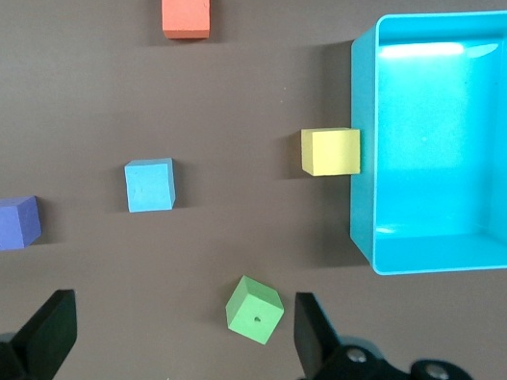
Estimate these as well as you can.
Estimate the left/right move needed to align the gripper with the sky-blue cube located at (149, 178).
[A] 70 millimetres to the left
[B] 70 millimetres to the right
A
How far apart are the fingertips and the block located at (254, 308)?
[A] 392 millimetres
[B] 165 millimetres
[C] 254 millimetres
A
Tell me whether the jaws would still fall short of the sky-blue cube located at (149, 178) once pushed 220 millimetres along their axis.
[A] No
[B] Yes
B
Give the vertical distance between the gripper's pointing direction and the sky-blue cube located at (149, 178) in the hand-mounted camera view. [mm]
3 millimetres up
